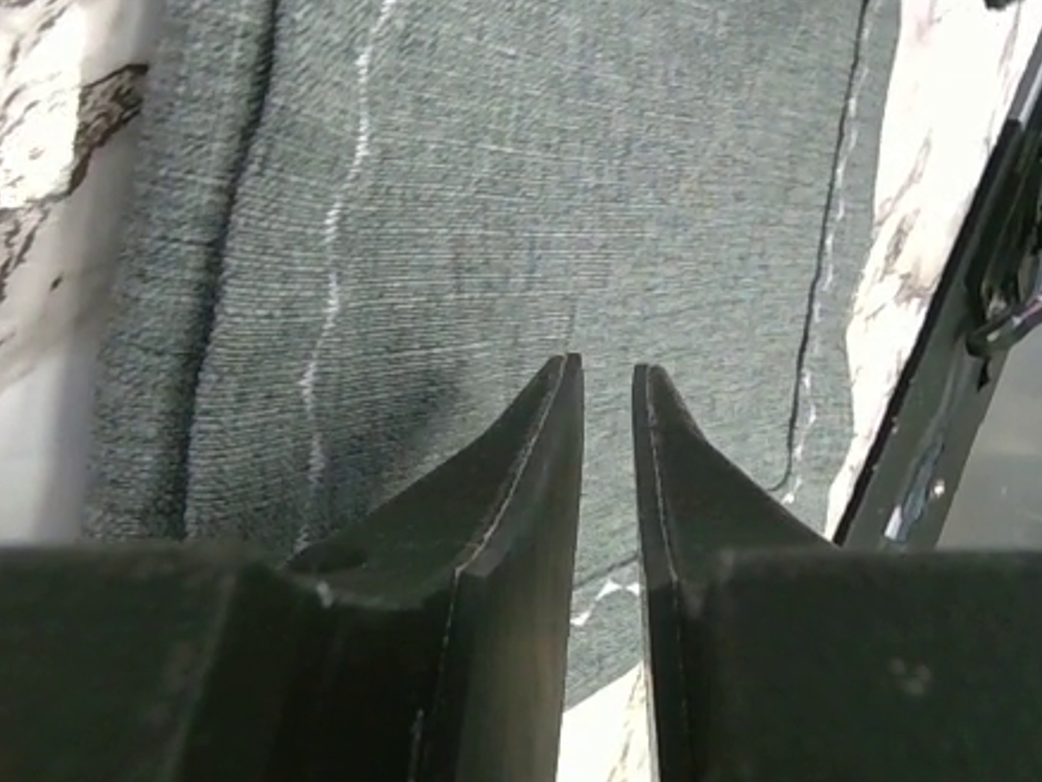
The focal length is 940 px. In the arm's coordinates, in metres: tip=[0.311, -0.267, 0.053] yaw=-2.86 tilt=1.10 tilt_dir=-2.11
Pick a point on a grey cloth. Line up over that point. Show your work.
Grey cloth: pixel (571, 77)
Spot straight below the gripper: (456, 348)
Offset right in the picture ≈ 0.034 m
Offset up in the picture ≈ 0.047 m
Picture right, in the arm's axes = (cos(yaw), sin(yaw)) = (cos(-2.86), sin(-2.86)) = (-0.961, -0.278)
Picture up, in the arm's axes = (-sin(yaw), cos(yaw)) = (0.278, -0.961)
Move = offset right * picture right + offset up * picture up = 0.034 * (-0.961, -0.278) + 0.047 * (0.278, -0.961) = (-0.020, -0.055) m
Target = tip + move = (0.311, -0.267) + (-0.020, -0.055) = (0.291, -0.322) m
Length of the move = sqrt((-0.020)^2 + (-0.055)^2) = 0.059 m
Already lined up (within 0.02 m)? 0.059 >= 0.02, so no
